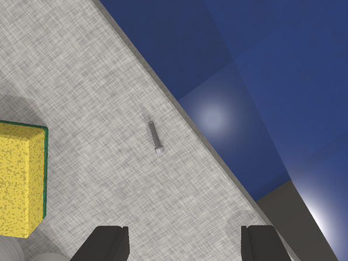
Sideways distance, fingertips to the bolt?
4.7 centimeters left
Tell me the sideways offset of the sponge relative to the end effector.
16.7 centimeters left
